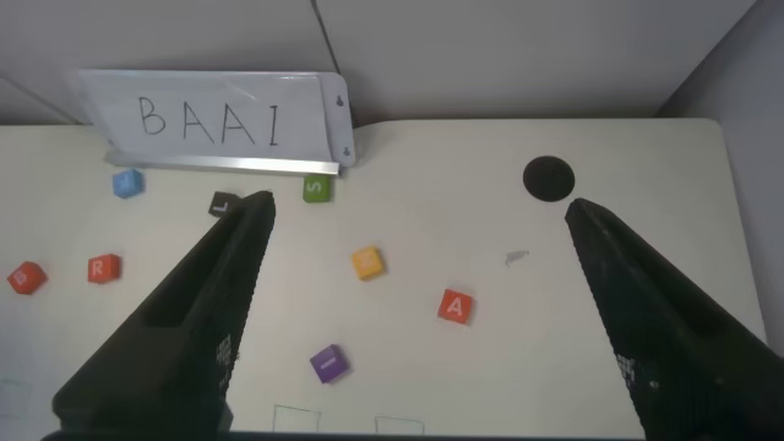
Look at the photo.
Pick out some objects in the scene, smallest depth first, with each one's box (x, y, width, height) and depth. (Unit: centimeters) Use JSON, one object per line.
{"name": "purple letter cube", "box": [310, 344, 39, 39], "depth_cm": 42.0}
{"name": "red letter cube", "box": [439, 289, 34, 36], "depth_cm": 42.3}
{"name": "yellow cube", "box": [352, 246, 31, 35], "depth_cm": 44.7}
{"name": "green letter cube", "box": [303, 175, 28, 28], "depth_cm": 48.5}
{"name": "red letter cube", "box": [88, 254, 32, 29], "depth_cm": 48.5}
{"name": "white sign board", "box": [78, 70, 276, 103], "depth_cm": 48.9}
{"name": "red letter cube", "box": [7, 261, 40, 34], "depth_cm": 49.4}
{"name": "black letter cube", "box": [208, 191, 33, 27], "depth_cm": 49.4}
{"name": "blue letter cube", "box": [113, 169, 30, 29], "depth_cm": 51.9}

